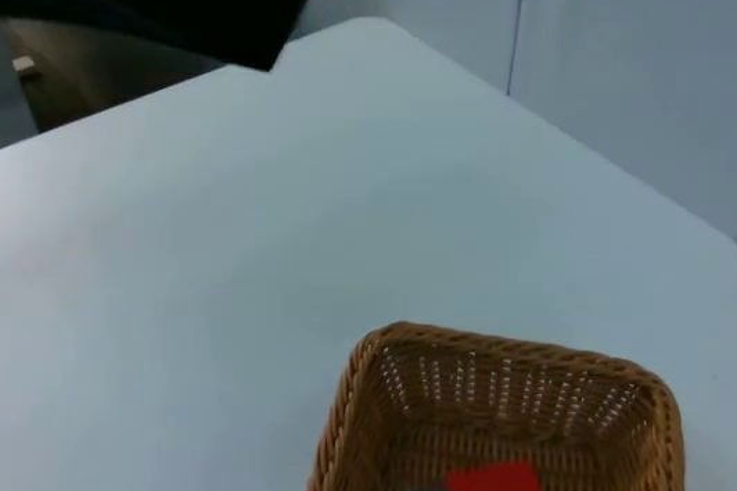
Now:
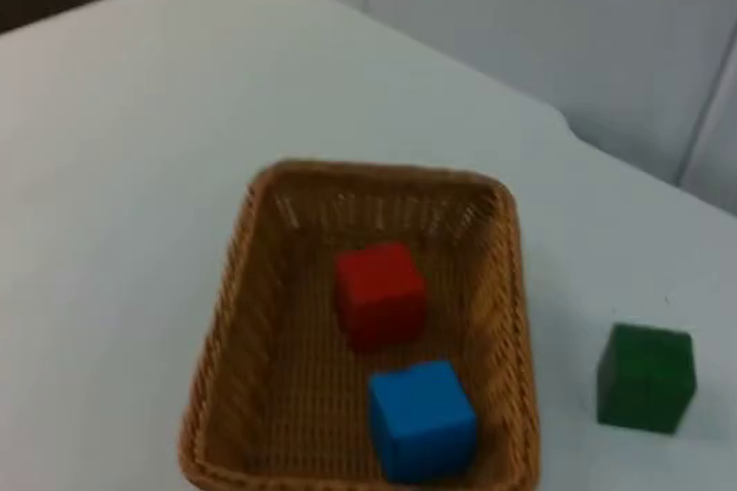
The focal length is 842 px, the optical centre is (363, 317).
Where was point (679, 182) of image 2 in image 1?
out of view
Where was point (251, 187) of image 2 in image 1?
[353, 362]
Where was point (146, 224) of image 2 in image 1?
[236, 370]
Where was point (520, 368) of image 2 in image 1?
out of view
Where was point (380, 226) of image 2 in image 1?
[505, 408]
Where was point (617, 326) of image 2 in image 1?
out of view
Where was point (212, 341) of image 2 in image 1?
out of view
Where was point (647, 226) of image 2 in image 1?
out of view
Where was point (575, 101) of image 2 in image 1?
out of view
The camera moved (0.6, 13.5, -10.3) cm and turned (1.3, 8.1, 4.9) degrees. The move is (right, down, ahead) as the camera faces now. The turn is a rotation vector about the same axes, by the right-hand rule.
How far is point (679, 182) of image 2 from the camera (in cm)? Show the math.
Match in image 1: out of view, so can't triangulate
Depth: about 76.9 cm
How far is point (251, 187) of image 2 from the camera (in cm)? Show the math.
Match in image 1: (353, 362)
Lens distortion: small
With the camera's turn undone = (353, 362) rotated by (-1.3, -8.1, -4.9) degrees = (238, 388)
Shift in y = 388 - 187 = 201 px
Pixels from centre = 388 - 317 = 71 px
Depth = (focal length * move down - pixels from centre * move ahead) / shift = (842 * 13.5 - 71 * (-10.3)) / 201 = (11367 - (-731.3)) / 201 = 12098.3 / 201 = 60.2 cm
